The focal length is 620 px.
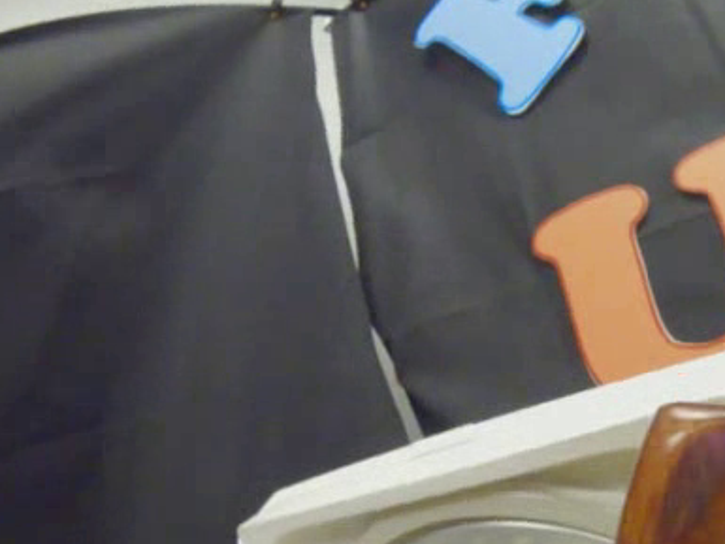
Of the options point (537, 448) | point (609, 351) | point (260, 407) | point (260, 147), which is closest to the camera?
point (537, 448)

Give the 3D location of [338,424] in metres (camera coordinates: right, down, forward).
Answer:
(-0.036, 0.205, 0.727)

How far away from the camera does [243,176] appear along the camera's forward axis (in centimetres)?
85.7

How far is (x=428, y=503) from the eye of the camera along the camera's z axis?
0.150 metres

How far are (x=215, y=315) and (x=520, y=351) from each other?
0.389m

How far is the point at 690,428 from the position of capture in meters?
0.076

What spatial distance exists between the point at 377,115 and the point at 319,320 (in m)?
0.351

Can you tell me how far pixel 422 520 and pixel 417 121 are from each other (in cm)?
75.2

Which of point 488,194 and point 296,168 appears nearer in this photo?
point 488,194

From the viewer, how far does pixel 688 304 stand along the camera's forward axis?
0.521 metres

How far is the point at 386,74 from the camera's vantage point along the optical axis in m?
0.895

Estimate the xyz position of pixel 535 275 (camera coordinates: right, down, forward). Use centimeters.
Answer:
(19.6, 0.5, 66.5)

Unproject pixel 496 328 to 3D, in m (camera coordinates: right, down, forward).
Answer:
(0.156, 0.075, 0.683)

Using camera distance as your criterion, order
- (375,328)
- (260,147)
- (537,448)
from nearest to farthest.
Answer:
(537,448), (375,328), (260,147)

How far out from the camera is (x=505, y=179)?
71.5 centimetres

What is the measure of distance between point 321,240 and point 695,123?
50.6cm

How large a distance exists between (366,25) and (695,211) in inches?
27.08

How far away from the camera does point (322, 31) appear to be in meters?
1.038

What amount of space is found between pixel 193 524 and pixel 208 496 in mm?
42

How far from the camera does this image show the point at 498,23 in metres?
0.755

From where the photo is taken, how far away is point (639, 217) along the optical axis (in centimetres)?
57.5

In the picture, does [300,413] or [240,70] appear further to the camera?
[240,70]

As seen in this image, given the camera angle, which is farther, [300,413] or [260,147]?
[260,147]
